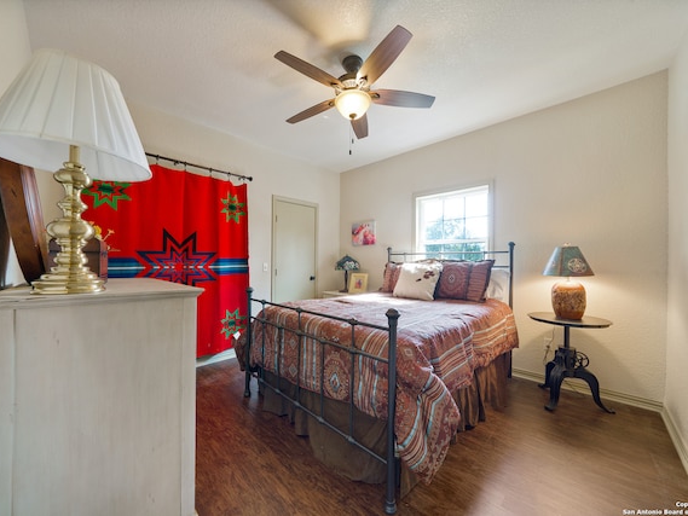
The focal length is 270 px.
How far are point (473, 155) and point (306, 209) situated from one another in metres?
2.35

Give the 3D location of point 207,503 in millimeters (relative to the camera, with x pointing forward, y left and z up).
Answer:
(1298, 661, -1185)

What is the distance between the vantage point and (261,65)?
2.08 meters

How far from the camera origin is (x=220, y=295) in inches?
120

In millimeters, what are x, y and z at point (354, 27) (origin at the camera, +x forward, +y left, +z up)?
(1731, -67, 1476)

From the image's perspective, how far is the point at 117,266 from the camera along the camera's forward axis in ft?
7.97

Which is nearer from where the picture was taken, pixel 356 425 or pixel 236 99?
pixel 356 425

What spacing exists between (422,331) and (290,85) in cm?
223

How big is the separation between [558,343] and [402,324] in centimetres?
197

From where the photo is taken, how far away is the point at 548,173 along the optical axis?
8.88ft

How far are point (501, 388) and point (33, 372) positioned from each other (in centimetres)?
287

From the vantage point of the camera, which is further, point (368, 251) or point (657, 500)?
point (368, 251)

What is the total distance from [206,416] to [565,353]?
2.93m

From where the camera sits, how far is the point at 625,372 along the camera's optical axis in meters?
2.33

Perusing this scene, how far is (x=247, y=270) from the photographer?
10.9 feet

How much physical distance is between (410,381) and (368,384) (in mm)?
253

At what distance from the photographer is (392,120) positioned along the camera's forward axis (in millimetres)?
2925

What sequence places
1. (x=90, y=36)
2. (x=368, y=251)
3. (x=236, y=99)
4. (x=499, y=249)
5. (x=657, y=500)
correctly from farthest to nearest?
(x=368, y=251)
(x=499, y=249)
(x=236, y=99)
(x=90, y=36)
(x=657, y=500)

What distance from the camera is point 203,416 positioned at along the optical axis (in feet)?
6.64

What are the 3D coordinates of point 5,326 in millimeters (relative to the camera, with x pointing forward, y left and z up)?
(663, 847, -172)

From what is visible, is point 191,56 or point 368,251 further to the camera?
point 368,251

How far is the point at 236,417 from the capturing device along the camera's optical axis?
79.6 inches

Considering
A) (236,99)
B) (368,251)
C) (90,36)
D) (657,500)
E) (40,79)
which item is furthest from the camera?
(368,251)
